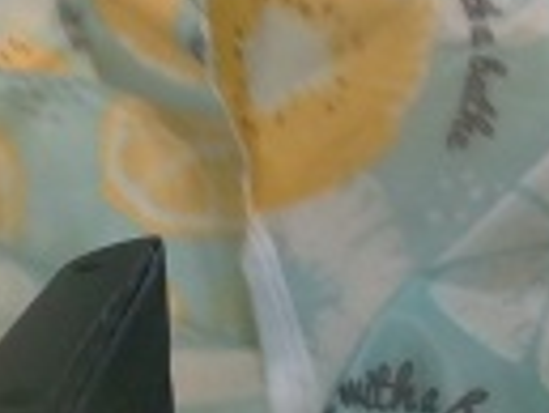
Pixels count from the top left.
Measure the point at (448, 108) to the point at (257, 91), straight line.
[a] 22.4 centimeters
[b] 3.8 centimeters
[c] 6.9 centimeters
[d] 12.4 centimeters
b
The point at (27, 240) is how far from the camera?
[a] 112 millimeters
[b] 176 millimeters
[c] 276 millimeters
b
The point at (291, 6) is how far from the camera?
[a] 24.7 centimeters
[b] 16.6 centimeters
b
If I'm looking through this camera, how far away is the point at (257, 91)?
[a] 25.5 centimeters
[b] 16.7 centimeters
b
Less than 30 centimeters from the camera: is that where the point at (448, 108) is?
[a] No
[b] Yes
b
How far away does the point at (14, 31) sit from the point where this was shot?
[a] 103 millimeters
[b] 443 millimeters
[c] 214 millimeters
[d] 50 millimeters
c
